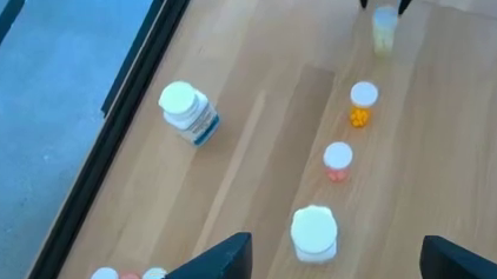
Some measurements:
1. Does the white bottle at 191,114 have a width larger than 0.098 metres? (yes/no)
No.
